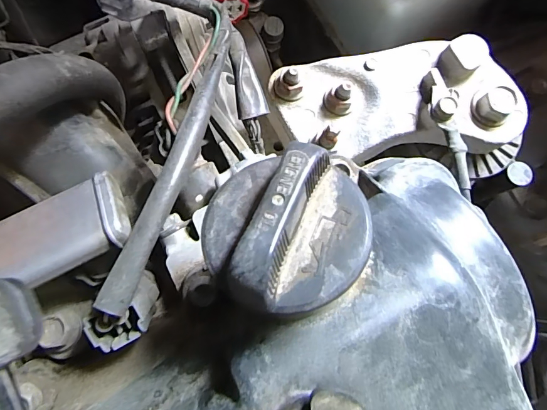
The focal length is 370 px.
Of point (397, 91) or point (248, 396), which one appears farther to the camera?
point (397, 91)

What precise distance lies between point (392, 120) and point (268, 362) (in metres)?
0.155

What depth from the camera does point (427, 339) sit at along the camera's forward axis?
0.110m

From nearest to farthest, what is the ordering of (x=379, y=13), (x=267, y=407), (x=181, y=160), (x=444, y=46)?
(x=267, y=407)
(x=181, y=160)
(x=444, y=46)
(x=379, y=13)

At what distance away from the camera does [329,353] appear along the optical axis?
0.108 metres

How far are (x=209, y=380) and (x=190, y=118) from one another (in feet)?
0.312

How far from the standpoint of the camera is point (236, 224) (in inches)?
4.15

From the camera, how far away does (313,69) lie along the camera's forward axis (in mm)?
220

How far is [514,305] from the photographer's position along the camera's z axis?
128 mm

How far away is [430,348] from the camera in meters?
0.110

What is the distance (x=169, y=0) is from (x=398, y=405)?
0.593ft

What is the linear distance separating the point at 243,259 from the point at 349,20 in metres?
0.289

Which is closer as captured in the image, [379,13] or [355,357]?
[355,357]

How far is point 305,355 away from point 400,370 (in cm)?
2.8

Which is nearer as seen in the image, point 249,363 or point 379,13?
point 249,363

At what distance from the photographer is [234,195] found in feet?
0.361

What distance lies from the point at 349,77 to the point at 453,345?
0.160m

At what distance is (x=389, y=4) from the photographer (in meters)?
0.271

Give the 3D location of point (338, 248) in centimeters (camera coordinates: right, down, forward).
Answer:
(1.7, 1.2, 9.8)

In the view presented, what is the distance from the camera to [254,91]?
17.7 centimetres

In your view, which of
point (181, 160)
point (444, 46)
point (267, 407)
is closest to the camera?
point (267, 407)

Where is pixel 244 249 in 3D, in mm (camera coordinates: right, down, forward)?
(-7, 10, 86)

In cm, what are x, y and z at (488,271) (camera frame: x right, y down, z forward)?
(7.4, 2.3, 12.7)
